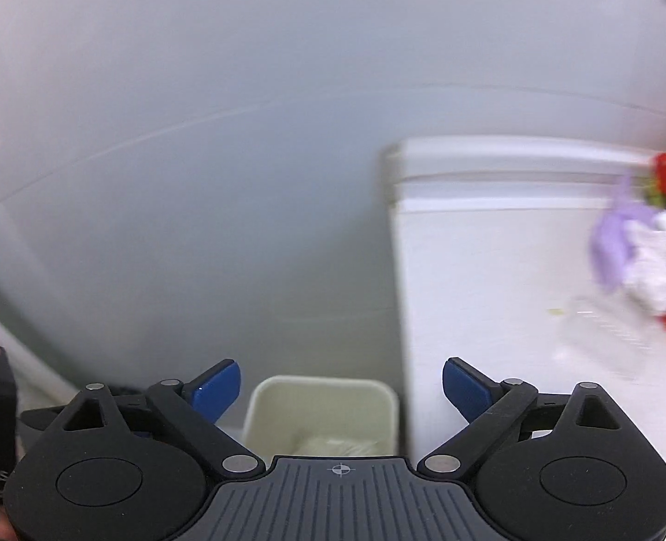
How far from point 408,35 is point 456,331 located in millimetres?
213

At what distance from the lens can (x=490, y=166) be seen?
271mm

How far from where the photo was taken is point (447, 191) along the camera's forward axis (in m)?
0.289

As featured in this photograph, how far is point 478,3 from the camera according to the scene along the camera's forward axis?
7.16 inches

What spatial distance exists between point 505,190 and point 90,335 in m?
0.710

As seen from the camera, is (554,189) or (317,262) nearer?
(554,189)

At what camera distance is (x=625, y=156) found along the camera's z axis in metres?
0.240

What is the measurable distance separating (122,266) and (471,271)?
1.337 ft

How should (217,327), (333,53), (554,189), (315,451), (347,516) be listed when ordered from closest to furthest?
(347,516)
(333,53)
(554,189)
(217,327)
(315,451)

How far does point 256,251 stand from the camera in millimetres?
369

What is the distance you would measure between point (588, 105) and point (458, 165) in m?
0.145

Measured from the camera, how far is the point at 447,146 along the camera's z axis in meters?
0.263

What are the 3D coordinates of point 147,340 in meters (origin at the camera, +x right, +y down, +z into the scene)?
(-0.320, 0.117, 0.527)

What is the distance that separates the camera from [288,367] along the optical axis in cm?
55.5

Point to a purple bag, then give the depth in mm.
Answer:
(619, 238), 200 mm

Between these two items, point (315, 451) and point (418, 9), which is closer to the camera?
point (418, 9)

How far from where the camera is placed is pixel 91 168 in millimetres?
293

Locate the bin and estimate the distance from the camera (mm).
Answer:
(322, 404), 522 mm

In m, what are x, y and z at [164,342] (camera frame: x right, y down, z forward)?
(-0.284, 0.119, 0.526)
